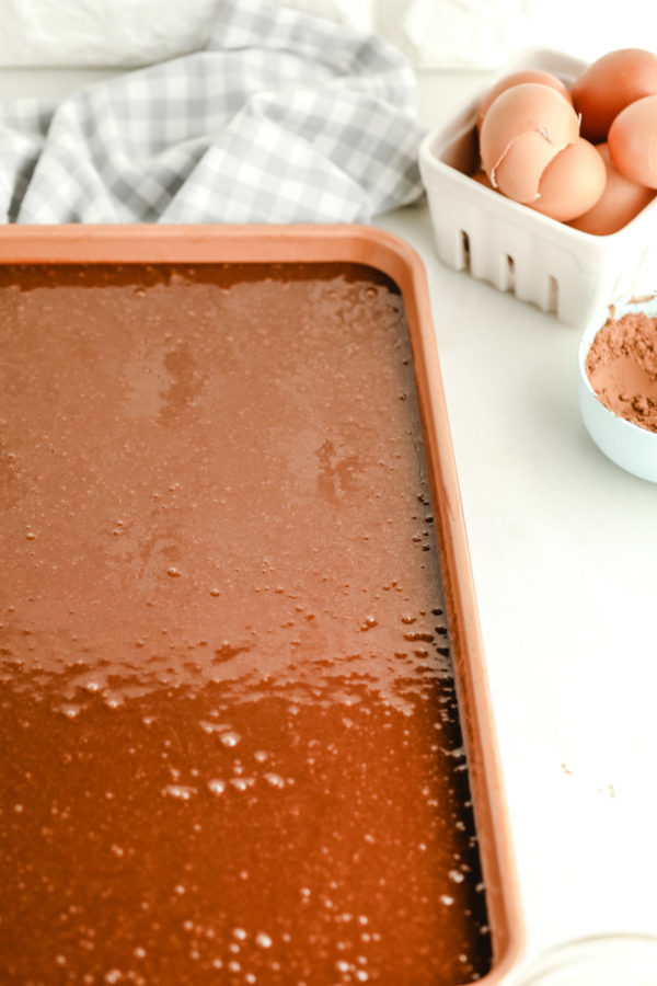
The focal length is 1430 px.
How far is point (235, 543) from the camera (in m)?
0.599
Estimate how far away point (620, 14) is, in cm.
76.0
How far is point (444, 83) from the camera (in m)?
0.785
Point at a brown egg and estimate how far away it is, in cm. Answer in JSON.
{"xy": [521, 123], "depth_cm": 61.6}
